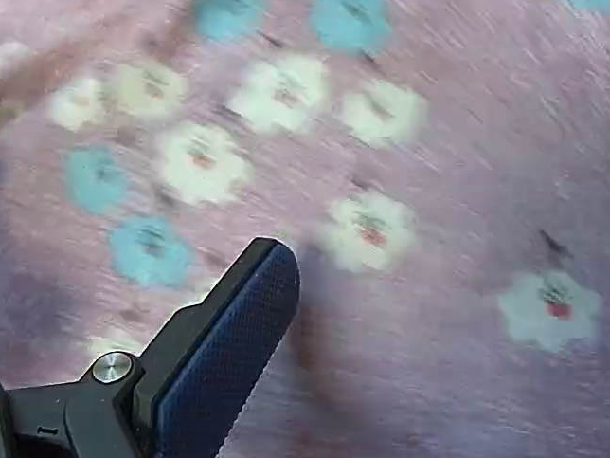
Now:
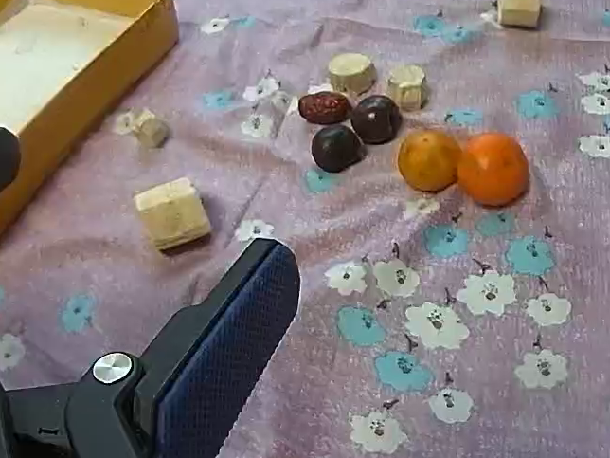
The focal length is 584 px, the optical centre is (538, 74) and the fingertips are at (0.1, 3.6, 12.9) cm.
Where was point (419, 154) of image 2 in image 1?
out of view
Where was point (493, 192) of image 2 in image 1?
out of view
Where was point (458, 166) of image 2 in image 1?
out of view
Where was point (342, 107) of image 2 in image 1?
out of view
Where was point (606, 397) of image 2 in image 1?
[488, 283]
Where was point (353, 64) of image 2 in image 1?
out of view
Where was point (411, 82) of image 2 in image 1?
out of view
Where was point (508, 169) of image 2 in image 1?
out of view
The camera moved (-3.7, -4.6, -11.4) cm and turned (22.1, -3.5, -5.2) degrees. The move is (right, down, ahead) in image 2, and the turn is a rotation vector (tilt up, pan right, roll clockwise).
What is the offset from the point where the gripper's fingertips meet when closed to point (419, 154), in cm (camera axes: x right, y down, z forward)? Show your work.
Match in image 1: out of view, so can't triangulate
Depth by eye ~ 27.8 cm
Right of the camera ~ -5.8 cm
Down from the camera ~ 3.9 cm
Offset = (right, down, depth) - fingertips = (-5.8, 3.9, 27.8) - (0.1, 3.6, 12.9) = (-5.9, 0.3, 14.9) cm
Between the fingers? no
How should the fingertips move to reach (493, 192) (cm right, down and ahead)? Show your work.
Match in image 1: out of view, so can't triangulate
Depth by eye ~ 27.2 cm
Right of the camera = (x - centre x) * depth / focal length = (493 - 538) * 27.2 / 584 = -2.1 cm
Down from the camera = (y - centre y) * depth / focal length = (192 - 74) * 27.2 / 584 = 5.5 cm
Offset = (right, down, depth) - fingertips = (-2.1, 5.5, 27.2) - (0.1, 3.6, 12.9) = (-2.2, 1.9, 14.3) cm
Between the fingers? no
